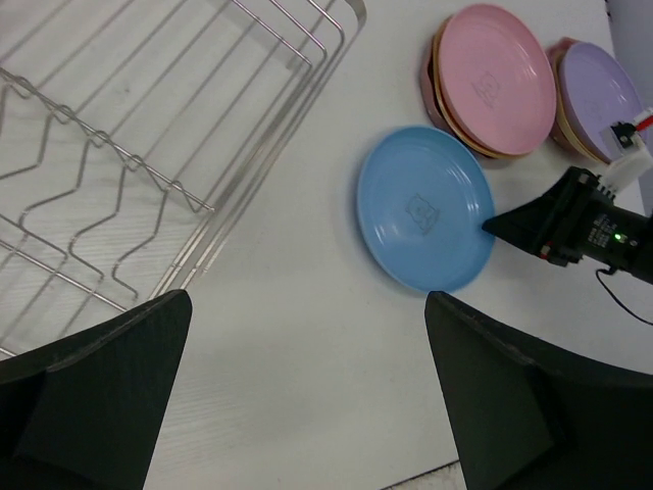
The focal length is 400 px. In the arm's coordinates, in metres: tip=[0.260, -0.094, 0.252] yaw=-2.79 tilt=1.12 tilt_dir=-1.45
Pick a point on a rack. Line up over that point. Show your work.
Rack: at (202, 86)
Going straight down, the gripper lands at: (202, 312)
Offset right in the picture ≈ -0.015 m
Offset up in the picture ≈ 0.214 m
Picture right, in the arm's axes = (cos(yaw), sin(yaw)) = (cos(-2.79), sin(-2.79)) = (-0.939, -0.344)
Picture up, in the arm's axes = (-sin(yaw), cos(yaw)) = (0.344, -0.939)
Move = offset right × picture right + offset up × picture up = -0.015 × (-0.939, -0.344) + 0.214 × (0.344, -0.939) = (0.088, -0.196) m
Goal = tip + move = (0.260, -0.094) + (0.088, -0.196) = (0.348, -0.290) m
Length of the move = √(0.088² + (-0.196)²) = 0.215 m
Lined up before moving (within 0.02 m)? 0.215 ≥ 0.02, so no
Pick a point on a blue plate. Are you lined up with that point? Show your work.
Blue plate: at (424, 203)
Going straight down, the gripper lands at: (202, 312)
Offset right in the picture ≈ 0.247 m
Offset up in the picture ≈ 0.133 m
Picture right, in the arm's axes = (cos(yaw), sin(yaw)) = (cos(-2.79), sin(-2.79)) = (-0.939, -0.344)
Picture up, in the arm's axes = (-sin(yaw), cos(yaw)) = (0.344, -0.939)
Move = offset right × picture right + offset up × picture up = 0.247 × (-0.939, -0.344) + 0.133 × (0.344, -0.939) = (-0.186, -0.210) m
Goal = tip + move = (0.260, -0.094) + (-0.186, -0.210) = (0.074, -0.304) m
Length of the move = √((-0.186)² + (-0.210)²) = 0.281 m
Lined up (within 0.02 m)? 0.281 ≥ 0.02, so no
